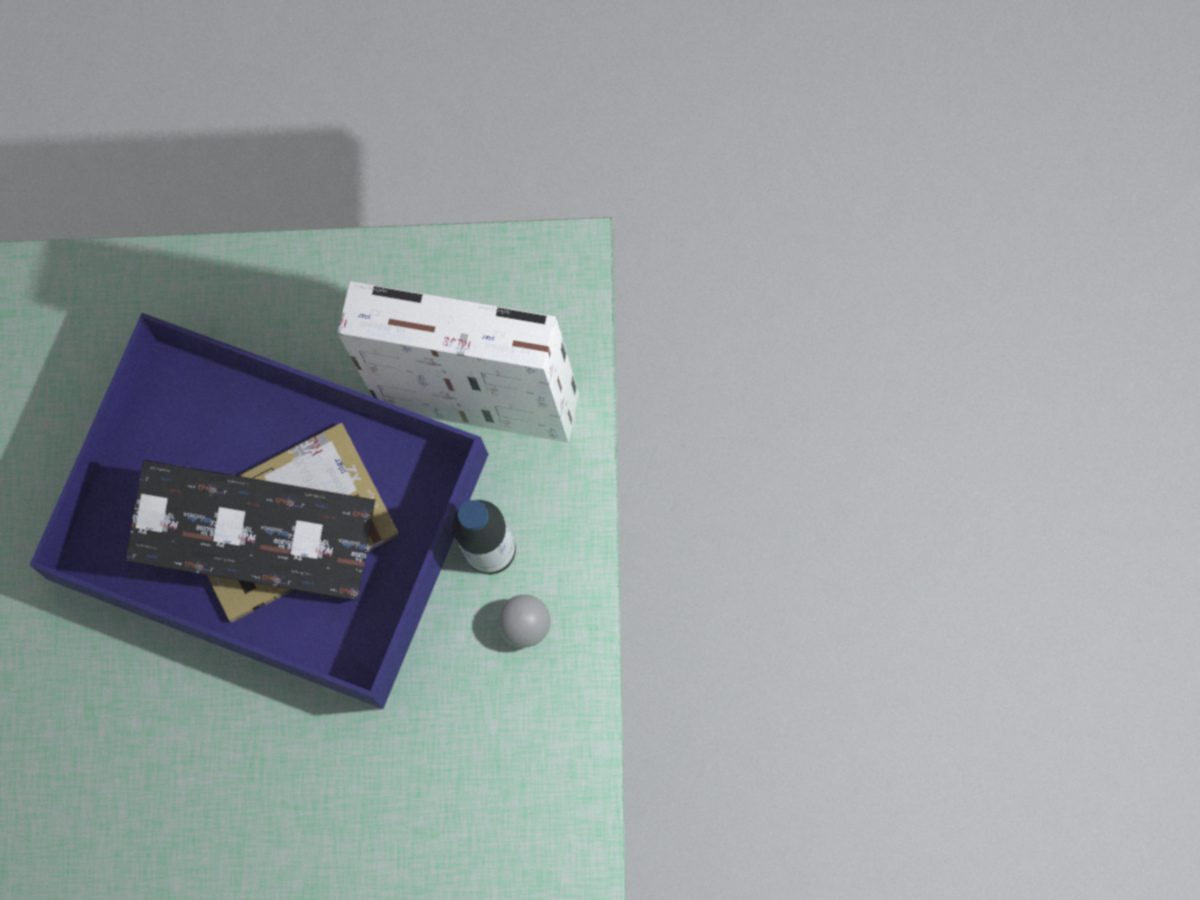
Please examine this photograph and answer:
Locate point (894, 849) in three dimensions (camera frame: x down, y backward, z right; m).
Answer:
(0.505, -3.757, 0.372)

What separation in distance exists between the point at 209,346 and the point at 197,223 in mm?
839

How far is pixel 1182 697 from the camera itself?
3778 mm

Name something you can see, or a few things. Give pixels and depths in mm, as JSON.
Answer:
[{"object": "box", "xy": [250, 530], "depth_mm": 3164}, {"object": "bottle", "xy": [484, 536], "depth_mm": 3069}]

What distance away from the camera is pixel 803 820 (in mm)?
3775

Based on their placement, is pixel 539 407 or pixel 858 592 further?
pixel 858 592

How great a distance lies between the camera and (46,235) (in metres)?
4.052

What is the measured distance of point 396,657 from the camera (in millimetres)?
3141

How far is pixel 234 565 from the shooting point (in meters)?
3.163

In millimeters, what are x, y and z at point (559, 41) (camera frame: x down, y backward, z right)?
(-559, -4067, -55)

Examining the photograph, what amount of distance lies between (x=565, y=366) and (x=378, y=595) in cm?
33.2

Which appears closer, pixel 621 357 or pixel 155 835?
pixel 155 835

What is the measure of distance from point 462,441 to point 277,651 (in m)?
0.301

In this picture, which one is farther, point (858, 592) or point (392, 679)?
point (858, 592)

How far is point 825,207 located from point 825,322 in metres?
0.161

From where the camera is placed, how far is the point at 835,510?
3.873 meters

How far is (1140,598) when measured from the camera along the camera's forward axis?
381.4 centimetres

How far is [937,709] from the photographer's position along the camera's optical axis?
3.798 m
